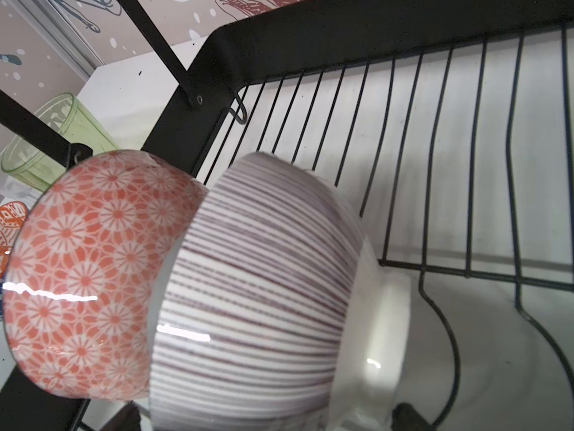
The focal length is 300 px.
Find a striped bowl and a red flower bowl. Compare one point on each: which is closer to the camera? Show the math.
Striped bowl: pixel (257, 285), depth ≈ 7.3 cm
Red flower bowl: pixel (91, 271), depth ≈ 10.3 cm
Depths: 7.3 < 10.3
Closer: striped bowl
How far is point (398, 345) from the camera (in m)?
0.084
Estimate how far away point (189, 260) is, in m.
0.073
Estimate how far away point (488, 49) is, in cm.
18.5
